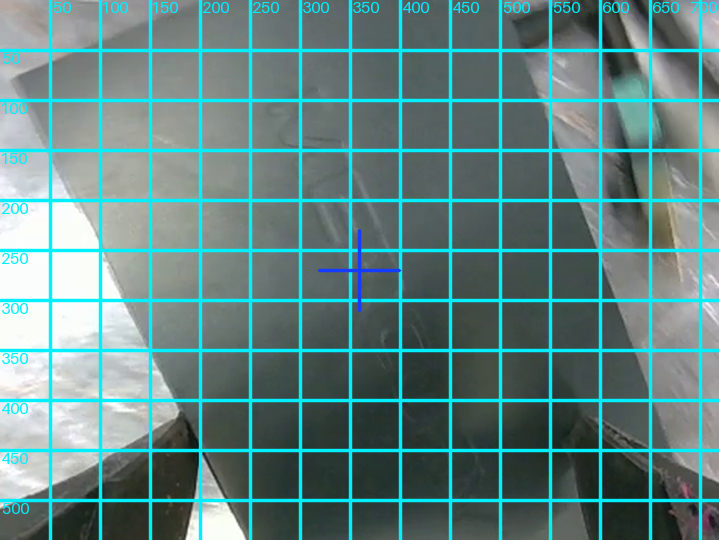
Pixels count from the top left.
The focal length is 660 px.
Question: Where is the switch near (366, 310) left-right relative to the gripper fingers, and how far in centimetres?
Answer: Left by 0.4 cm.

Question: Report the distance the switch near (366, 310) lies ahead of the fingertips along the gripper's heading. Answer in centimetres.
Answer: 1.6 cm.

